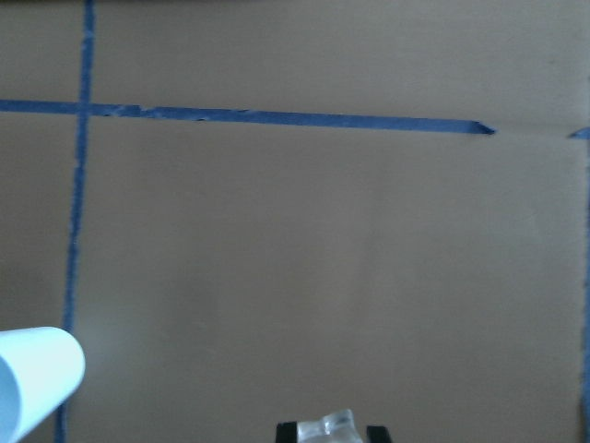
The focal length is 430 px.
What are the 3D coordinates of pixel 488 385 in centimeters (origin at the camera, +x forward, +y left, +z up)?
(31.5, -14.2, -12.2)

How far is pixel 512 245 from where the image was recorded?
31.6cm

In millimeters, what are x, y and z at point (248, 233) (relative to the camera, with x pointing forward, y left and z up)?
(332, 37, -11)

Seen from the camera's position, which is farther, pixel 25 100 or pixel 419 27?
pixel 25 100

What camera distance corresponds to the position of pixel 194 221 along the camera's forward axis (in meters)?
0.34

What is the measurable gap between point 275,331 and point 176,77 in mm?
216

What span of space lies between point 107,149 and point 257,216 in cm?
13.4

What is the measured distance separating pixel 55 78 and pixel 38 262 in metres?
0.15

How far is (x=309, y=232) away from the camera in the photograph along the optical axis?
12.94 inches

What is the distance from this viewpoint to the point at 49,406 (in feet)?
0.93

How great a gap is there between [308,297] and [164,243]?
12.1cm

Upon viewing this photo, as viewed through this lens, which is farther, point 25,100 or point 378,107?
point 25,100

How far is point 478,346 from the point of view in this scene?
1.037ft

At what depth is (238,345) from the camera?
33.0 centimetres

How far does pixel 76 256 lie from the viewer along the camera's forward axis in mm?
342

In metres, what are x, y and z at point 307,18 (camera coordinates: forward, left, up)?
(0.334, -0.009, 0.158)

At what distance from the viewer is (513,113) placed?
0.32 metres

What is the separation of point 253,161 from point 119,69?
0.13 m

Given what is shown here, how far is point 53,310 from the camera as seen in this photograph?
1.122 ft

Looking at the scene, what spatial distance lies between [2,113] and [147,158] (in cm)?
13.0
